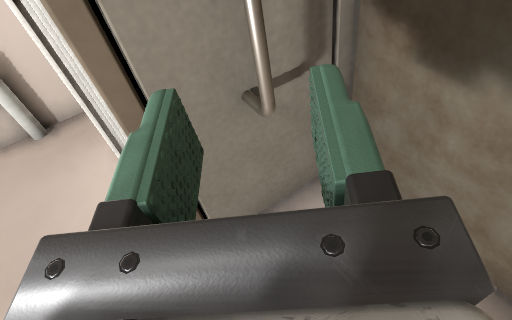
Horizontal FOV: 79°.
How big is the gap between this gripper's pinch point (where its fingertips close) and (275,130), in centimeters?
16.5

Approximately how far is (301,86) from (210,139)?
0.10m

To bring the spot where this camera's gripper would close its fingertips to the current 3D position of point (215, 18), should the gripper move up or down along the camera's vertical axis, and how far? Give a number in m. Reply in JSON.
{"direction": "up", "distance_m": 0.072}

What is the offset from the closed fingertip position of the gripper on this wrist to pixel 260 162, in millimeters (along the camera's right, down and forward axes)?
(7, 22, 180)

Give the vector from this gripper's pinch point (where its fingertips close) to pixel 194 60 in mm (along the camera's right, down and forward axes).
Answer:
(-39, -48, 79)

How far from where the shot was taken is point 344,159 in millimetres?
82

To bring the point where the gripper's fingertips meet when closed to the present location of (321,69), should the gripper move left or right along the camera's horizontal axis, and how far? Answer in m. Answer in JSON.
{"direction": "right", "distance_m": 0.025}

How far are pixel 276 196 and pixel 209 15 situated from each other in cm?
22.0

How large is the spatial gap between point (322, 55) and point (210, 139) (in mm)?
121

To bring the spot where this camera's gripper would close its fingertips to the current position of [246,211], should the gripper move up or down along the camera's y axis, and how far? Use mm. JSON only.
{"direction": "down", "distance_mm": 77}

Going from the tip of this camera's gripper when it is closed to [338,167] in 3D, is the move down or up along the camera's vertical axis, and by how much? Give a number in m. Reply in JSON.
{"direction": "down", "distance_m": 0.021}

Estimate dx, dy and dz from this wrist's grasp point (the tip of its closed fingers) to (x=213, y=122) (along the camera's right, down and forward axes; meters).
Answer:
(-0.031, -0.011, 0.119)

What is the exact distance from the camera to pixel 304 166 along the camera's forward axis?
35.7cm

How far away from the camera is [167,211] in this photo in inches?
3.88

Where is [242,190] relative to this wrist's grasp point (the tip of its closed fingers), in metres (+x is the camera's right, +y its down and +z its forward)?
(-0.011, 0.051, 0.191)

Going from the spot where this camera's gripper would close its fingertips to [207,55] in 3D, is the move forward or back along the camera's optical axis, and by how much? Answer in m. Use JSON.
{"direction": "forward", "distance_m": 0.082}

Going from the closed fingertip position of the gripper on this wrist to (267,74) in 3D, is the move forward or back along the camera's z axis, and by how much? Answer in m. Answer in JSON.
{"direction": "forward", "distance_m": 0.067}

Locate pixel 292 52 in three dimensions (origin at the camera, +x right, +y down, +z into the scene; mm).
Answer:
(29, -86, 250)

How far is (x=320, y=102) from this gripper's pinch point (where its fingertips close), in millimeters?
39

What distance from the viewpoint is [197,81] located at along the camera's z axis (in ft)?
0.72
